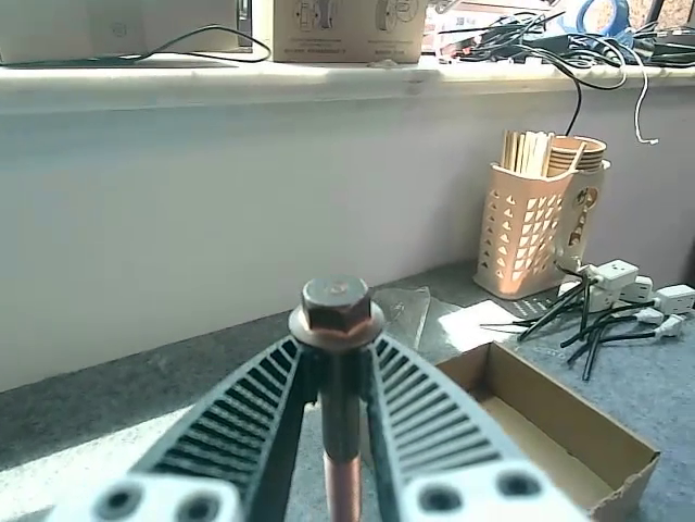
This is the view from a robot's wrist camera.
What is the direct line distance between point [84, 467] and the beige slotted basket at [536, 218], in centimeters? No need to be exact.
Roughly 51 centimeters.
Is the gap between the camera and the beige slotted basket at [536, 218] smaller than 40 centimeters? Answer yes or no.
No.
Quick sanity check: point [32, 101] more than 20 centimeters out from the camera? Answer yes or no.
Yes.
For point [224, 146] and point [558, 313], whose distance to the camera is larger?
Point [558, 313].
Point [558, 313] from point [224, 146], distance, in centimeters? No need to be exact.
Roughly 42 centimeters.
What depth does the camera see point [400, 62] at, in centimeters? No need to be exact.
Roughly 53 centimeters.
